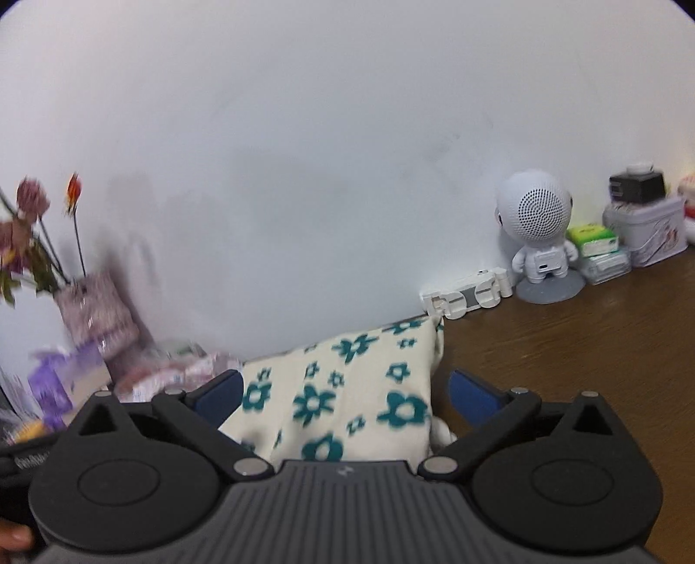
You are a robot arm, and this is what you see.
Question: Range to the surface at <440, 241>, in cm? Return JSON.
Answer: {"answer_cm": 35}

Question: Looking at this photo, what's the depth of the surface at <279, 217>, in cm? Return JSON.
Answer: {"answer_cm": 38}

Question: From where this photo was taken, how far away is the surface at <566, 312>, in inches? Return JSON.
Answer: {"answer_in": 10}

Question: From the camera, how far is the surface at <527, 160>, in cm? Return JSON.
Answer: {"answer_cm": 30}

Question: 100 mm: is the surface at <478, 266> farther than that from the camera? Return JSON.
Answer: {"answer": true}

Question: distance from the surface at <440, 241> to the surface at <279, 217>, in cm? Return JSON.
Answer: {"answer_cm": 19}

